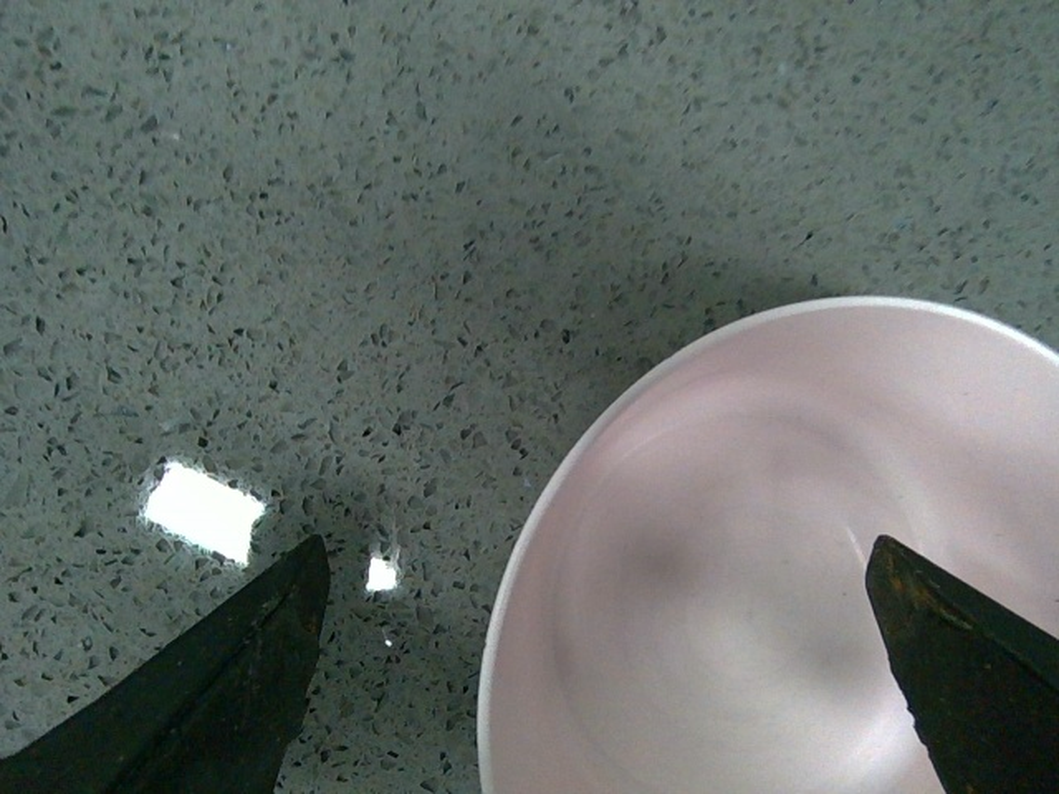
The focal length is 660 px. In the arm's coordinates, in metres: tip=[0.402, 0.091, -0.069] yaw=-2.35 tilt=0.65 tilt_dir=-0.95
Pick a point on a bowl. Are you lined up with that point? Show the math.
Bowl: pixel (685, 644)
Where the gripper would land if it went straight down: (551, 536)
Error right in the image ≈ 0.028 m
Error up in the image ≈ -0.021 m
Image right, in the arm's axes = (cos(yaw), sin(yaw)) = (cos(-2.35), sin(-2.35)) = (-0.703, -0.711)
Image up, in the arm's axes = (-sin(yaw), cos(yaw)) = (0.711, -0.703)
Move = error right × image right + error up × image up = 0.028 × (-0.703, -0.711) + (-0.021) × (0.711, -0.703) = (-0.035, -0.005) m
Goal = tip + move = (0.402, 0.091) + (-0.035, -0.005) = (0.367, 0.086) m
Distance to move = √((-0.035)² + (-0.005)²) = 0.035 m
Lined up (within 0.02 m)? 0.035 ≥ 0.02, so no
